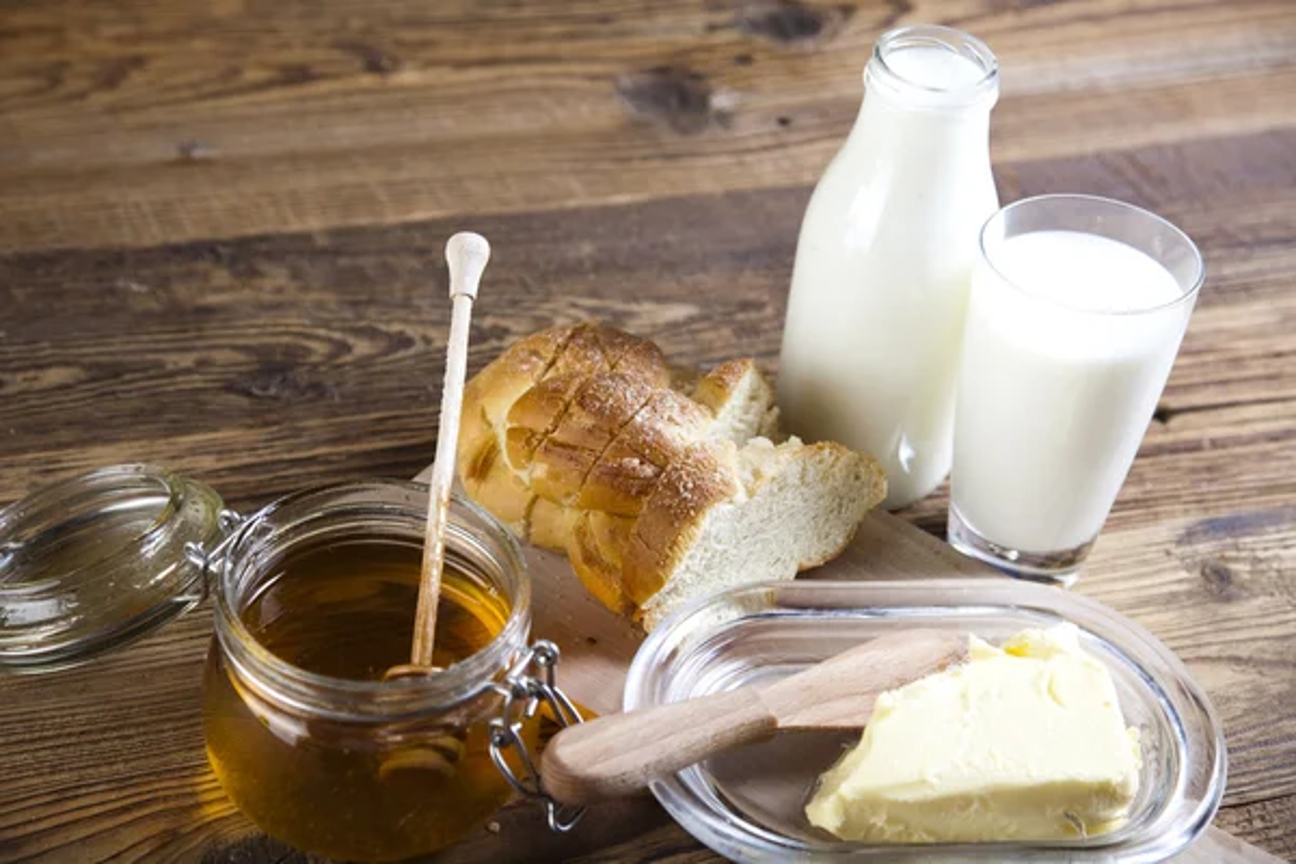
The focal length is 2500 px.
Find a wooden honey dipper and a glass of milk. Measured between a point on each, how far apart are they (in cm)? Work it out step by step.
Wooden honey dipper: at (424, 638), depth ~ 65.1 cm
Glass of milk: at (1061, 372), depth ~ 71.6 cm
Difference across the image ~ 19.0 cm
Depth difference = 71.6 - 65.1 = 6.5 cm
Distance = sqrt(difference across the image**2 + depth difference**2) = sqrt(19.0**2 + 6.5**2) = 20.1 cm
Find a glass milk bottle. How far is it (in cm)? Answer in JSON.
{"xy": [895, 260], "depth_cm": 74.1}
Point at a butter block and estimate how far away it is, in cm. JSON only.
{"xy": [988, 750], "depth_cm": 64.2}
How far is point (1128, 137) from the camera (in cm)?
98.4
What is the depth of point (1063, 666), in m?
0.661
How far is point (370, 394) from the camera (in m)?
0.830
